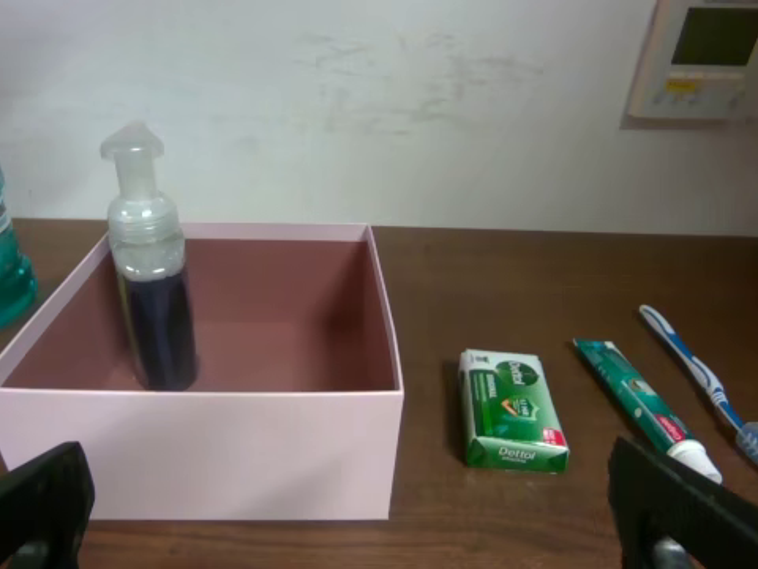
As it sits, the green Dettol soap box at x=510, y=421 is 1.1 inches tall.
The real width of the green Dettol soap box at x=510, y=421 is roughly 2.2 inches.
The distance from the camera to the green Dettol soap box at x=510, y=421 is 12.1 inches.
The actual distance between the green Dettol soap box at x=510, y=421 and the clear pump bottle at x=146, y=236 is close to 9.7 inches.
